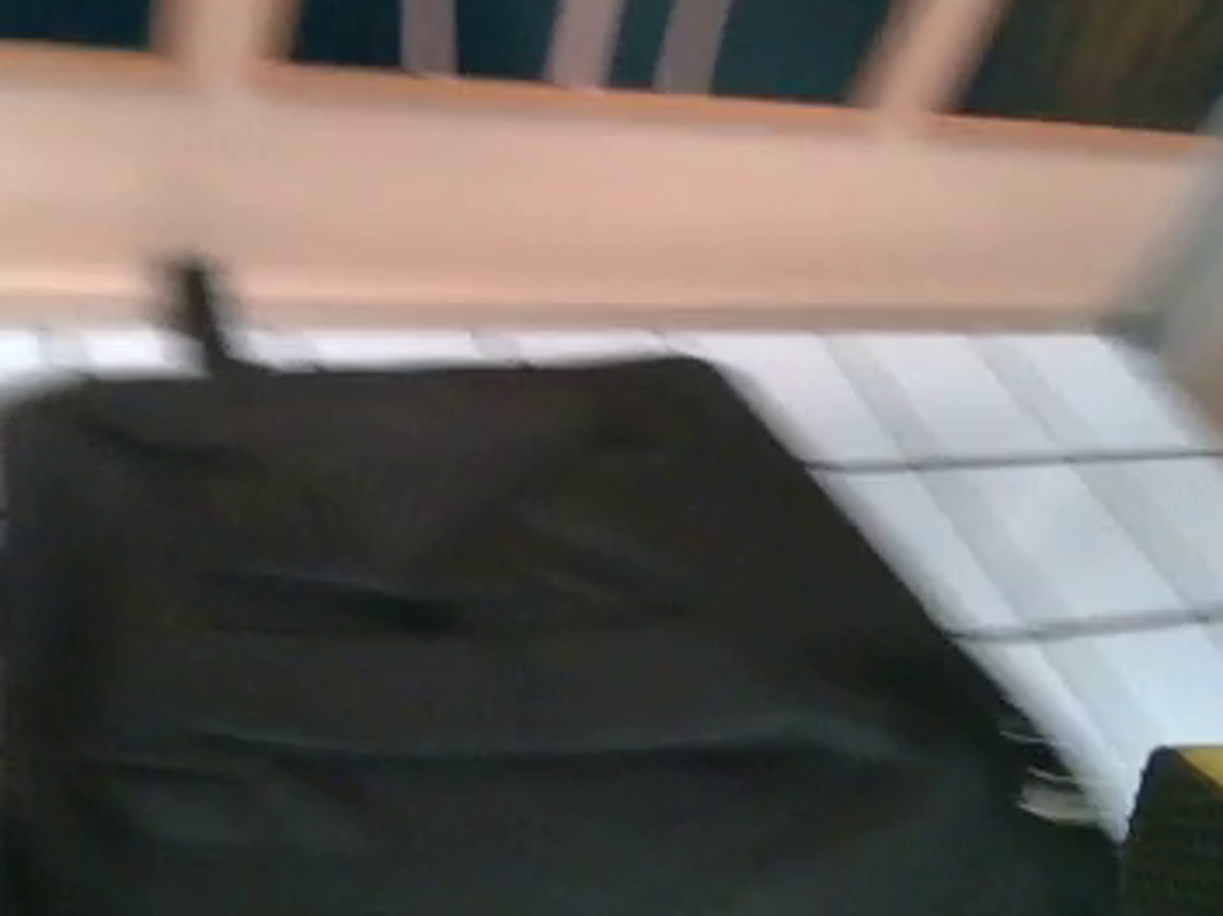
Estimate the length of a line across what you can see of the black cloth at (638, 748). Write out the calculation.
True size: about 29.2 cm
Edge pixels: (5, 748), (1022, 748)
Size in pixels = 1022 - 5 = 1017 px
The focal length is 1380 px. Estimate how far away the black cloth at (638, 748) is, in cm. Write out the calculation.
Depth = focal length * true size / size in pixels = 1380 * 29.2 / 1017 = 39.6 cm
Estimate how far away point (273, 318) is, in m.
0.635
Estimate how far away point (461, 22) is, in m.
0.595
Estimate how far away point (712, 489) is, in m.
0.504
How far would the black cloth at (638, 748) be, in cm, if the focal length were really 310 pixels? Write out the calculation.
Depth = focal length * true size / size in pixels = 310 * 29.2 / 1017 = 8.9 cm
